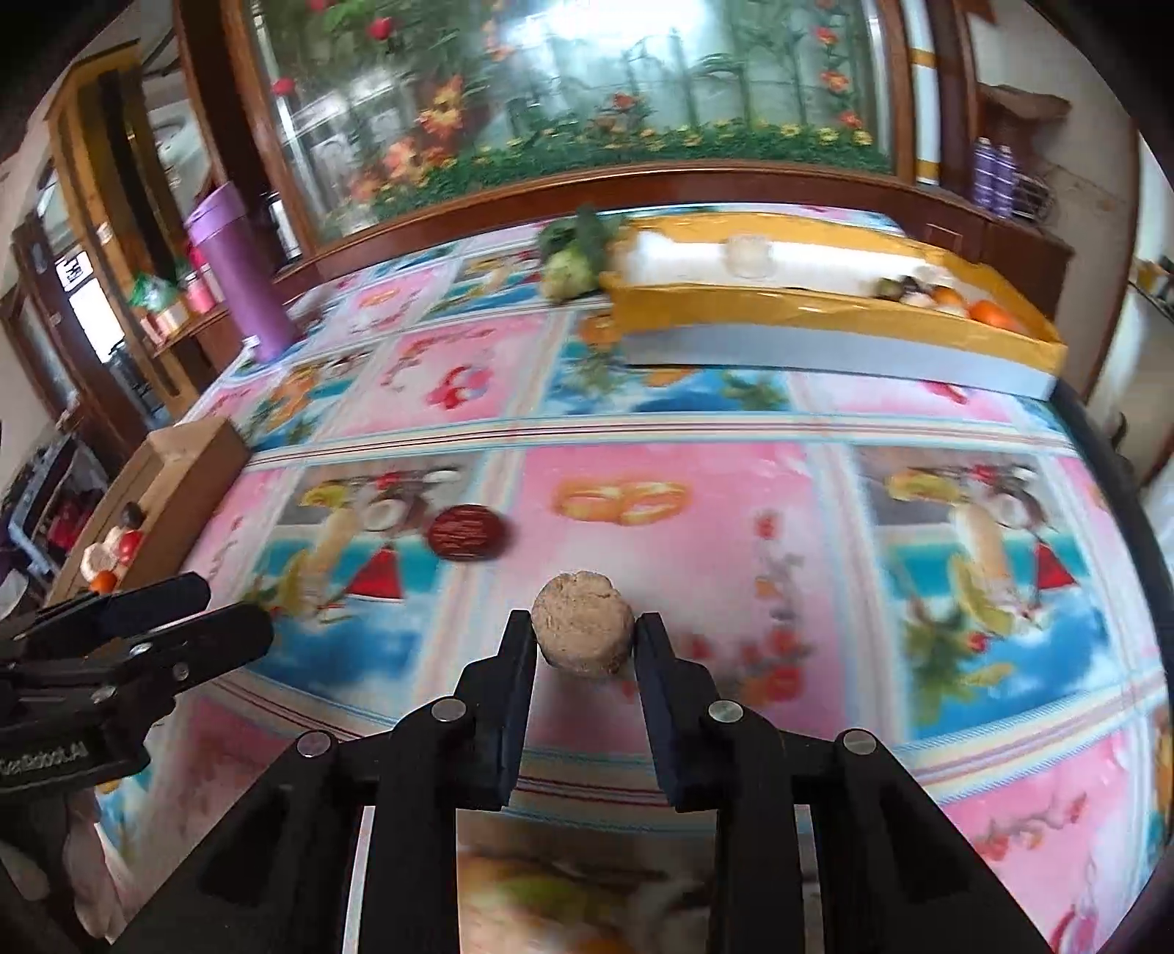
Q: How distant is the tan puck at column 580, row 617 from the yellow-rimmed box at column 670, row 323?
A: The actual distance between the yellow-rimmed box at column 670, row 323 and the tan puck at column 580, row 617 is close to 158 mm.
Q: How wide must the gripper open to fit around the tan puck?
A: Measured across, the tan puck comes to 25 mm.
